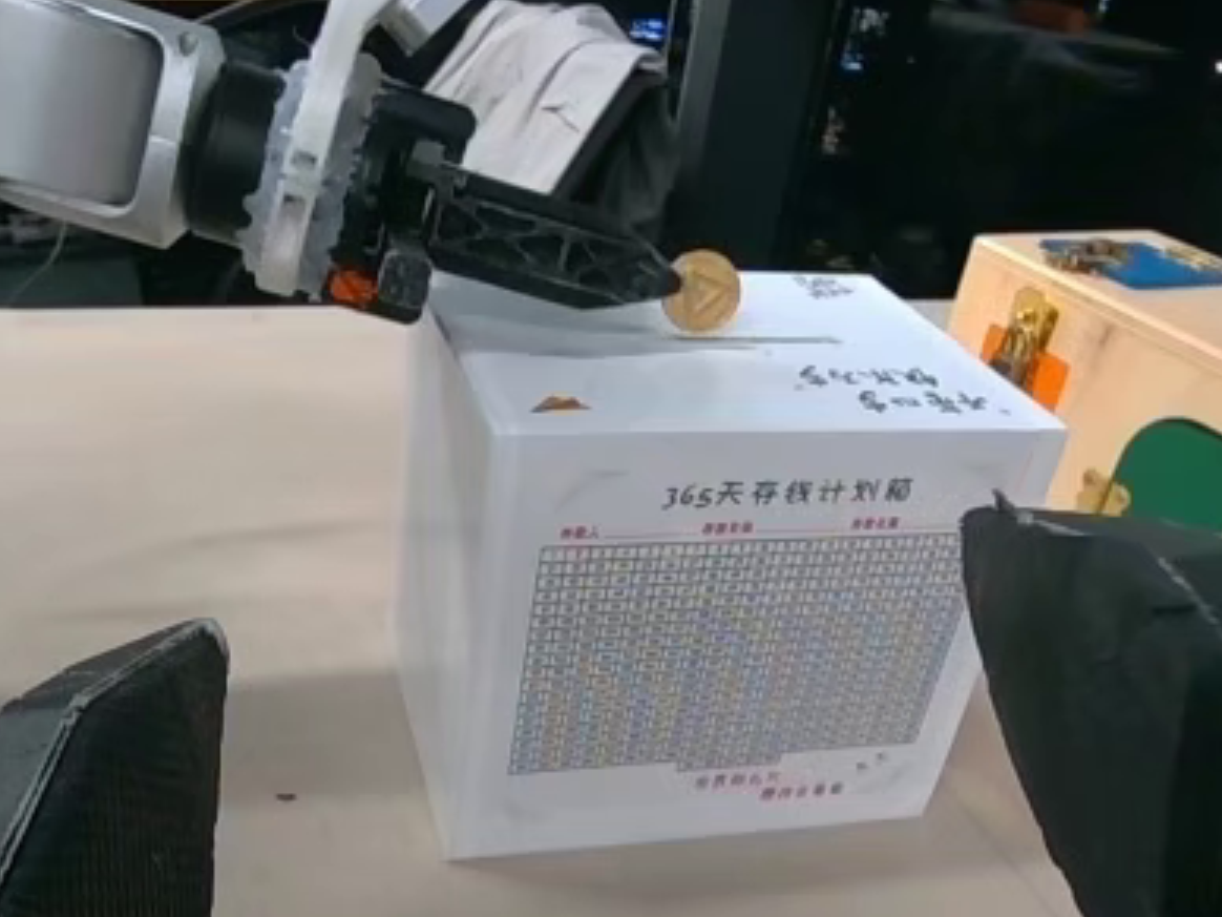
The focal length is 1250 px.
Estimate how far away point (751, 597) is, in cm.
33.6
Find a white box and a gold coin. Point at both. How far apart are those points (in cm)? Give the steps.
White box: pixel (685, 619), depth ~ 33.5 cm
Gold coin: pixel (707, 304), depth ~ 36.1 cm
Gap in the image plane ~ 9.1 cm
Depth gap = 36.1 - 33.5 = 2.6 cm
Total distance = sqrt(gap in the image plane**2 + depth gap**2) = sqrt(9.1**2 + 2.6**2) = 9.5 cm
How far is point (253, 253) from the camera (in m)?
0.335
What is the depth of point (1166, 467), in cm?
45.7
